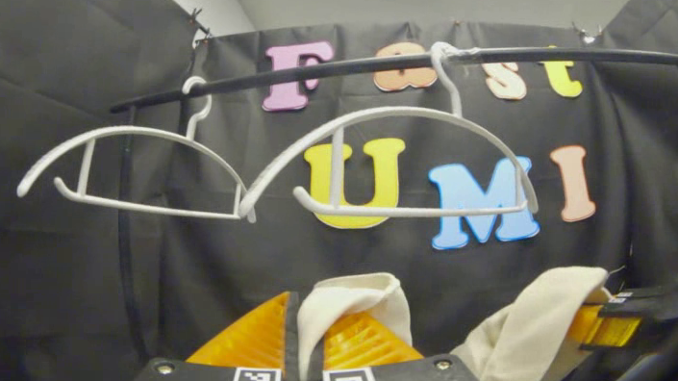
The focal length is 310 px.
the point at column 188, row 21 distance from viewpoint:
1.12 metres
nearer item, the point at column 544, row 21 vs the black rail at pixel column 380, row 65:
the black rail at pixel column 380, row 65
farther from viewpoint the point at column 258, row 65 vs the point at column 173, row 169:
the point at column 258, row 65
the point at column 213, row 87 compared to the point at column 442, row 292, nearer:
the point at column 213, row 87
lens-to-point at column 387, row 43 distance:
1.09 metres
